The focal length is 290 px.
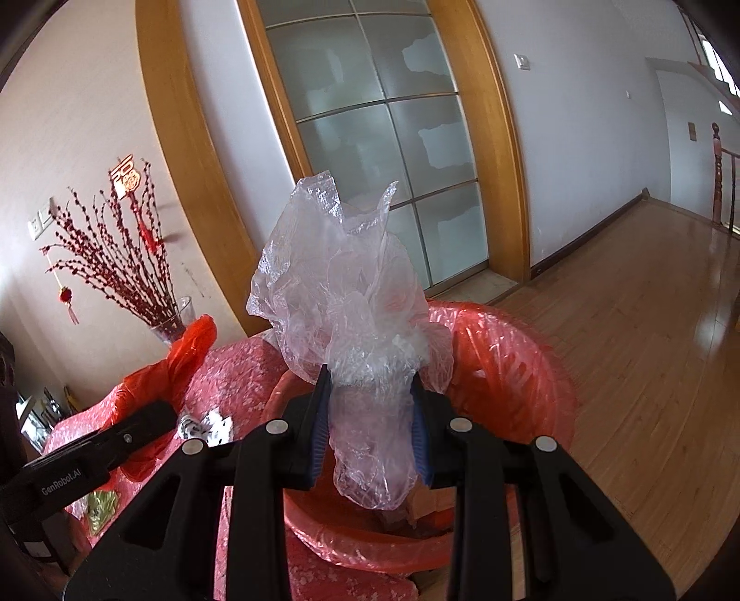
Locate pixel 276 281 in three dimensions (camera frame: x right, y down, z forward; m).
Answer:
(-0.045, -0.009, 0.133)

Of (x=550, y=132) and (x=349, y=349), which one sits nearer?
(x=349, y=349)

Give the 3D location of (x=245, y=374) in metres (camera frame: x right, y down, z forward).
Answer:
(-0.159, 0.095, 0.334)

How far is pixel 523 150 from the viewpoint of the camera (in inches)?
43.06

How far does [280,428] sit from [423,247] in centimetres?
144.1

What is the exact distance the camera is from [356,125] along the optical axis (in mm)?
1075

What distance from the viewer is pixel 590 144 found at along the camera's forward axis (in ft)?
4.173

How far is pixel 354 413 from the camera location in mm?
107

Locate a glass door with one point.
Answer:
[384,139]

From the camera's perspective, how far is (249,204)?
79.0 centimetres

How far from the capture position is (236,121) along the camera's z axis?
26.27 inches

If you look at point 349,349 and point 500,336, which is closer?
point 349,349

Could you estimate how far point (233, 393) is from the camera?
0.303 metres

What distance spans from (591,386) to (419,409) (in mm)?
1133

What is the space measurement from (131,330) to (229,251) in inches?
19.76

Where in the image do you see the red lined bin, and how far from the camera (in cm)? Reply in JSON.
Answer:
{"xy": [509, 370], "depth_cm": 27.2}

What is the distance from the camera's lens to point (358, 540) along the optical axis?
132 millimetres

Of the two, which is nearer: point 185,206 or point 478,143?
point 185,206

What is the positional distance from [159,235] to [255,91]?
1.767 feet
